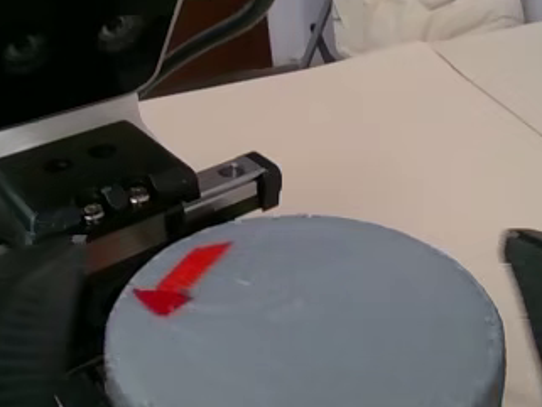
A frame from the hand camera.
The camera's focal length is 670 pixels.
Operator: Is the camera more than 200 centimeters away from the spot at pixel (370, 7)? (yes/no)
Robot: No
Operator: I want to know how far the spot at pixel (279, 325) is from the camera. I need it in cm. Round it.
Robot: 8 centimeters
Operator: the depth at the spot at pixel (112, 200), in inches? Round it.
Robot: 5 inches
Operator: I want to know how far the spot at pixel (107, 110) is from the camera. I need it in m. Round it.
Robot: 0.15 meters
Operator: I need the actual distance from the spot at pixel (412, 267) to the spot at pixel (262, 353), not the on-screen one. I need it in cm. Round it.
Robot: 3 centimeters
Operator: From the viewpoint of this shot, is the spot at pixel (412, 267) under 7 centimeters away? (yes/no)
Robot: No
